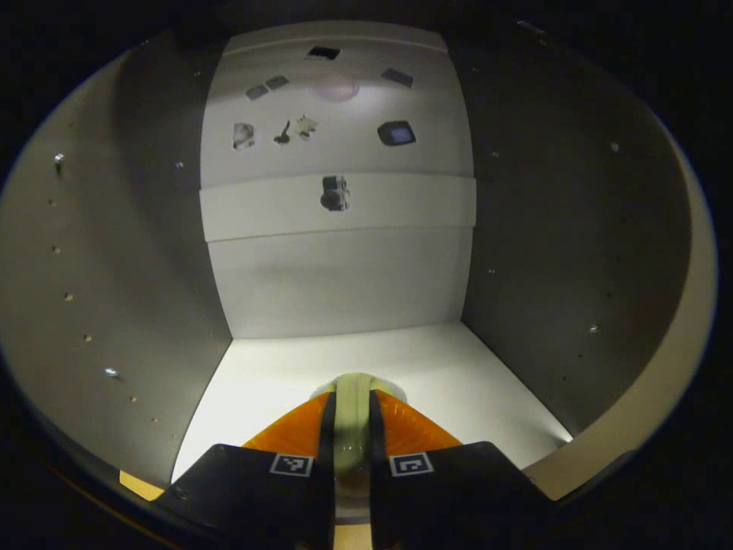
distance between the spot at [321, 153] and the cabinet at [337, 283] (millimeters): 183
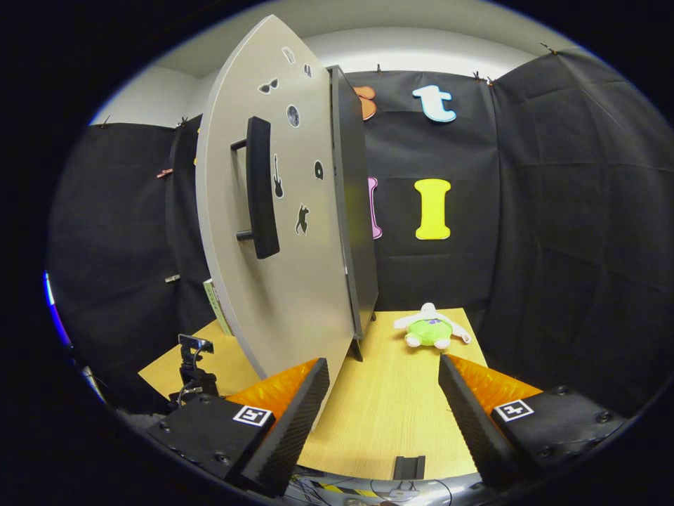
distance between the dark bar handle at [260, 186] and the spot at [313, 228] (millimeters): 193
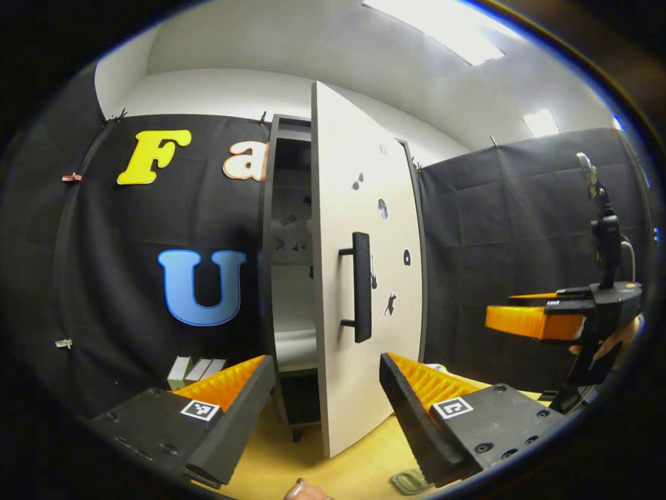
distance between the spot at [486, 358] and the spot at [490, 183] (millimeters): 1193
